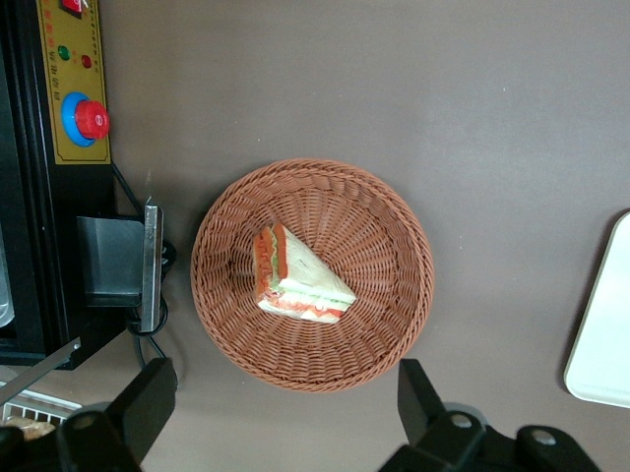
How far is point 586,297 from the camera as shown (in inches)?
19.45

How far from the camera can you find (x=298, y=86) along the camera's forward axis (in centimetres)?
46.5

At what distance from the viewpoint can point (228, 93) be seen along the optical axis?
0.472 metres

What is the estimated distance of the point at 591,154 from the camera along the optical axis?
1.502 feet

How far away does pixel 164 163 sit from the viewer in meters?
0.496

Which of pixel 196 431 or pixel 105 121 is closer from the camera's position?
pixel 105 121

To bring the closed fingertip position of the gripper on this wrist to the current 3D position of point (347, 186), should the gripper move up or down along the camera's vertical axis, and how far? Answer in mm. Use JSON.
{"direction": "up", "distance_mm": 117}

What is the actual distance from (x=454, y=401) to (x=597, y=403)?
19.2 centimetres

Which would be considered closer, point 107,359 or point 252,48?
point 252,48

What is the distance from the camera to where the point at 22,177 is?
1.174 ft

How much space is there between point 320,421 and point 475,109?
0.473 meters

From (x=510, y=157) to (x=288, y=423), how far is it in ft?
1.558

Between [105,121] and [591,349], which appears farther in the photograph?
[591,349]

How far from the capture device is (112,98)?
1.583ft

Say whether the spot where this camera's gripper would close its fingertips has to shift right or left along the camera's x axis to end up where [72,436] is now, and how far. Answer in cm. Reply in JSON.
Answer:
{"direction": "left", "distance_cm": 5.1}

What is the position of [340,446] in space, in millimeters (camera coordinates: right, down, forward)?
(33, 306, 565)

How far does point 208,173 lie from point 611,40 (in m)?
0.499

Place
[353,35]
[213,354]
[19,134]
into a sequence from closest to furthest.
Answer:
[19,134] → [353,35] → [213,354]

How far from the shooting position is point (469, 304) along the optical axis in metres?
0.507

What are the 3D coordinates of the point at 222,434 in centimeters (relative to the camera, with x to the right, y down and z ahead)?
(-14.4, 29.3, 57.5)

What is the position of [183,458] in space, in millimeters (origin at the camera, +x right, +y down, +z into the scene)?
(-209, 339, 590)

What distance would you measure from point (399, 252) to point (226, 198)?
0.219m

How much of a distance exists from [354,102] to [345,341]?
1.005 ft

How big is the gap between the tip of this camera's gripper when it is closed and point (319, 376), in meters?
0.353

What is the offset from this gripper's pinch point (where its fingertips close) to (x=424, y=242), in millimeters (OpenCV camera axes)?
(134, -51, 273)

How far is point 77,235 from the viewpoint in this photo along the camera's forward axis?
17.09 inches

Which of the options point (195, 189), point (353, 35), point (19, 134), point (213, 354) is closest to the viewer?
point (19, 134)
